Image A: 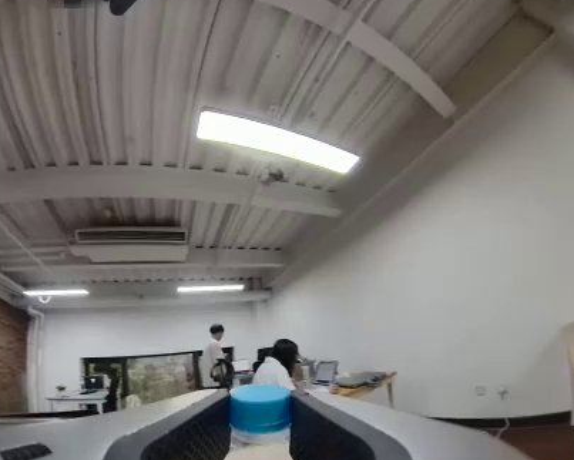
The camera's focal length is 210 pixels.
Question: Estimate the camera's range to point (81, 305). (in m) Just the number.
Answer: 3.12

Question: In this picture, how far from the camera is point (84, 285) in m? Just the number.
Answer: 3.42

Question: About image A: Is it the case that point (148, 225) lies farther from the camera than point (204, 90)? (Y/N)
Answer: Y.

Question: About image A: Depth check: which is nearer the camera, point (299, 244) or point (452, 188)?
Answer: point (452, 188)

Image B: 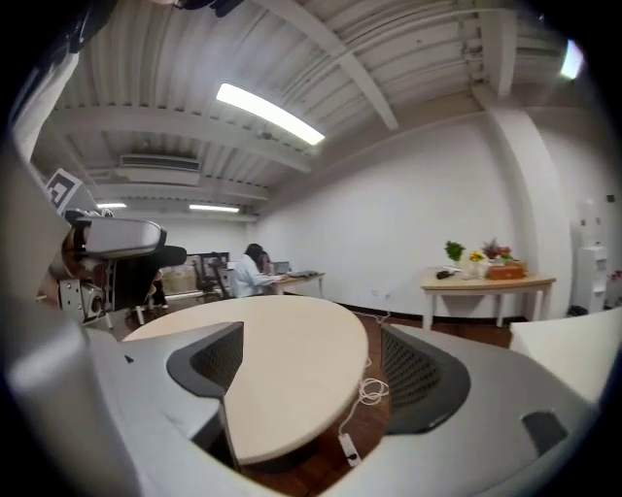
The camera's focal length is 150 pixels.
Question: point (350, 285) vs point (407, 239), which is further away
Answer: point (350, 285)

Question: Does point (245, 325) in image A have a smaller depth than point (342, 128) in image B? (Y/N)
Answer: N.

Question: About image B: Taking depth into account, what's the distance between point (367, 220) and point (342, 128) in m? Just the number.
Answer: 1.62

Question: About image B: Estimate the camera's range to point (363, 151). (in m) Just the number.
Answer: 2.07

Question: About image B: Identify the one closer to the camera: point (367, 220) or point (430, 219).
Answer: point (430, 219)

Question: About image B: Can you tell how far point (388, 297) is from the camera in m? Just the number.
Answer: 2.06

